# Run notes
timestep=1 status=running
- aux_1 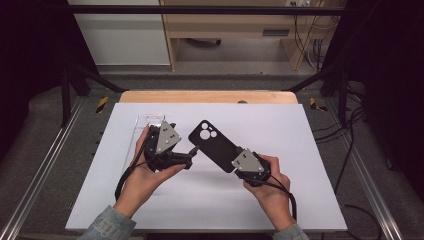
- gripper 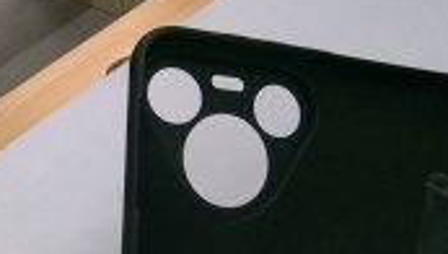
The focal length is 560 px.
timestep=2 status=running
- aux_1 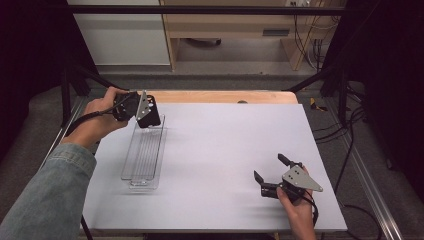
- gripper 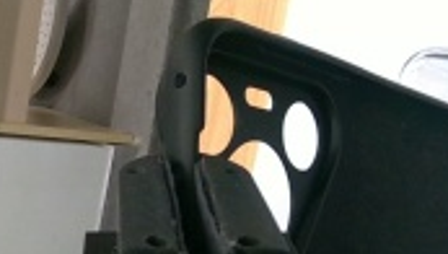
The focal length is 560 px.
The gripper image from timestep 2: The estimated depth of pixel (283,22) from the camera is 361 mm.
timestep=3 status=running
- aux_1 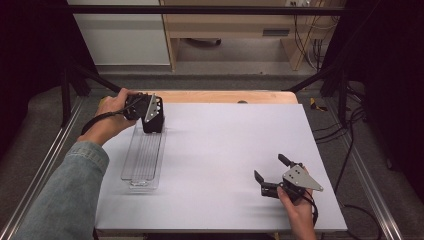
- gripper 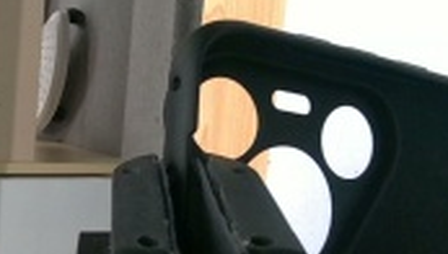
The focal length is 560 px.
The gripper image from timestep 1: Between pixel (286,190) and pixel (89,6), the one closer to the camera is pixel (286,190).
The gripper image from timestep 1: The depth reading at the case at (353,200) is 187 mm.
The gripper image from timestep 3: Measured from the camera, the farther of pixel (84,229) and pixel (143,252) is pixel (84,229).
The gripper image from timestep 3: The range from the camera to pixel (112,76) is 1684 mm.
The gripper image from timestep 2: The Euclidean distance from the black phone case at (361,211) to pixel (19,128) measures 1268 mm.
